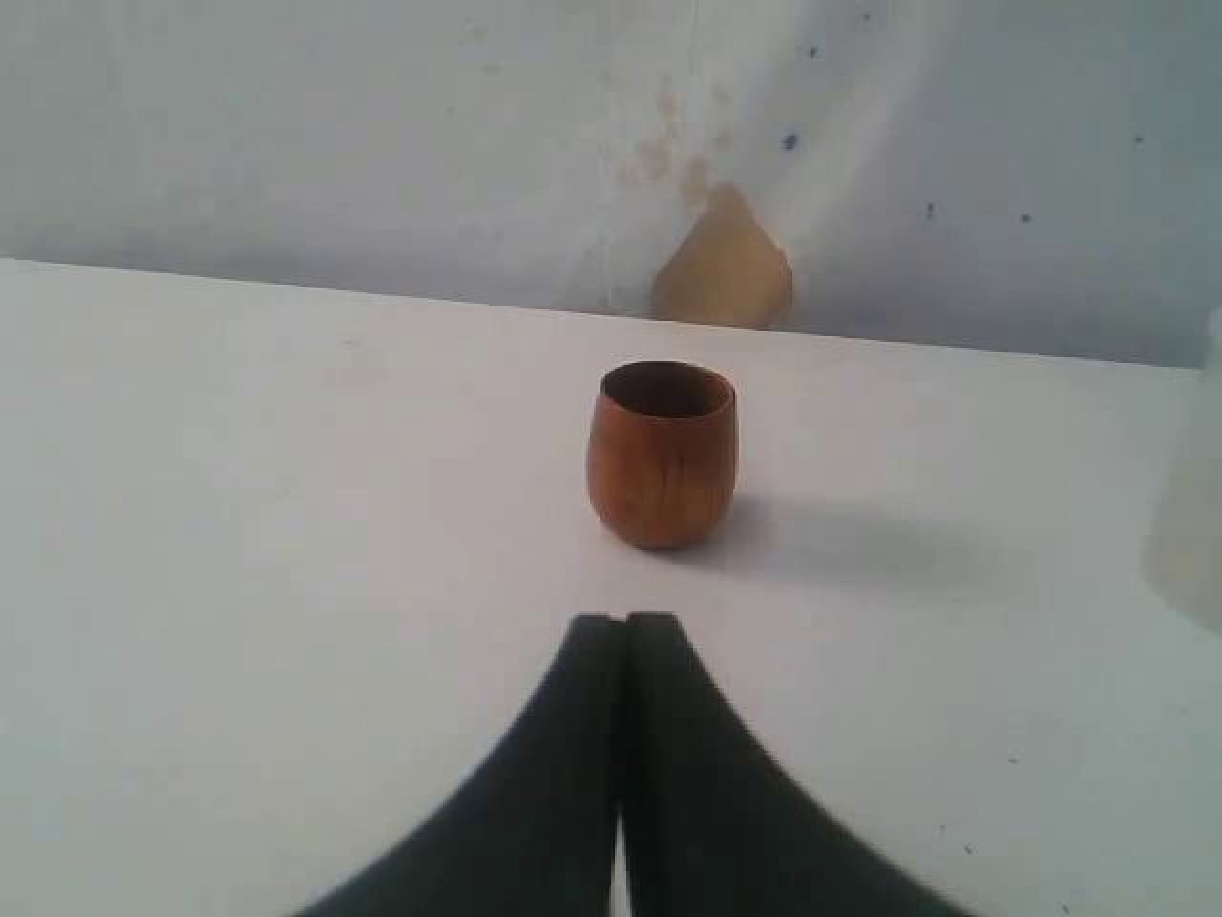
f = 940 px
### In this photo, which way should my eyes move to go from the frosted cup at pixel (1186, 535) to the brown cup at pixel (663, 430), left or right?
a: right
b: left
b: left

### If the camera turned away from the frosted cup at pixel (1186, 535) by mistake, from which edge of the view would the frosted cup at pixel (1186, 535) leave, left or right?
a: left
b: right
b: right

